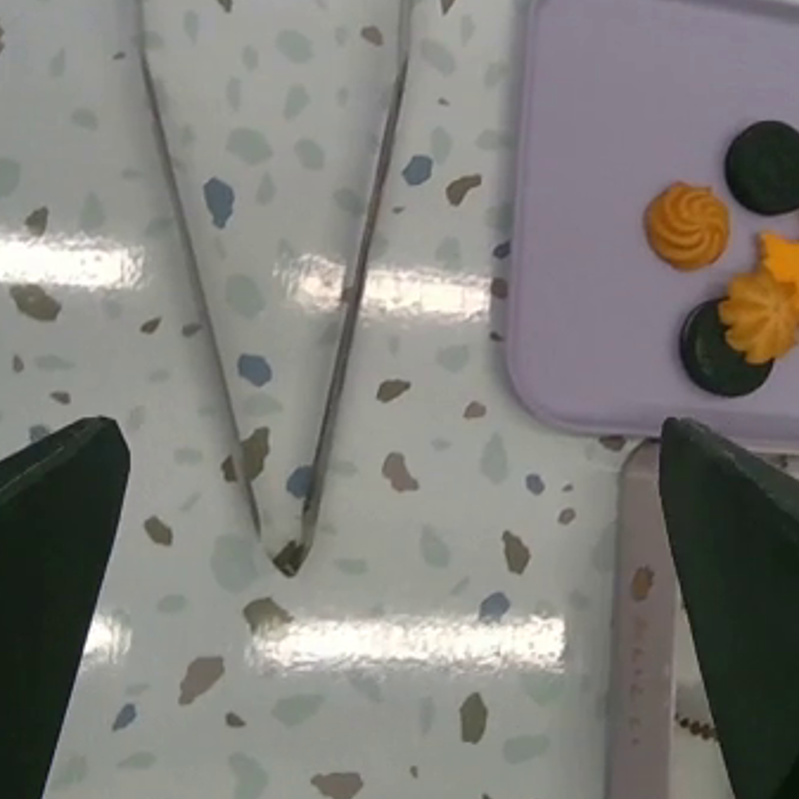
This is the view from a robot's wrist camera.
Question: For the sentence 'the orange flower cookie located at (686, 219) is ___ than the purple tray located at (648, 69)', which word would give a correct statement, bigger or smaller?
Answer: Smaller

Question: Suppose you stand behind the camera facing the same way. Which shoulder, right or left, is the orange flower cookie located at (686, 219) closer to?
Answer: Right

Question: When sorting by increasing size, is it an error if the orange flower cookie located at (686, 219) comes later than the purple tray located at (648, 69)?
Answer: Yes

